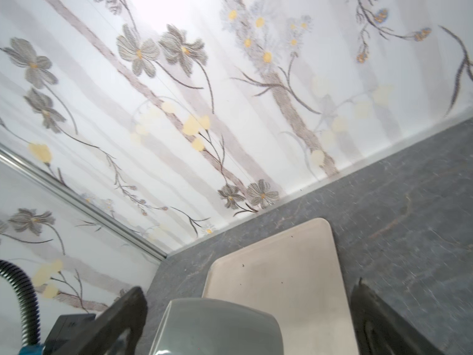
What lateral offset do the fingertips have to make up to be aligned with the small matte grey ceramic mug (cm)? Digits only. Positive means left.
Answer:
2.6
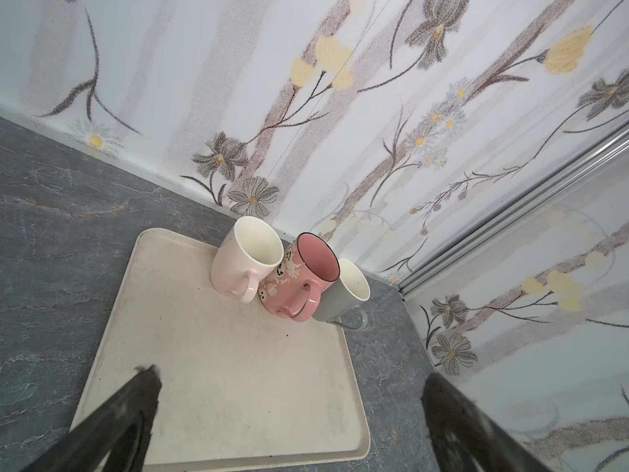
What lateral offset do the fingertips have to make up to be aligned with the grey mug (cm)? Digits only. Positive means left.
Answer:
-10.0
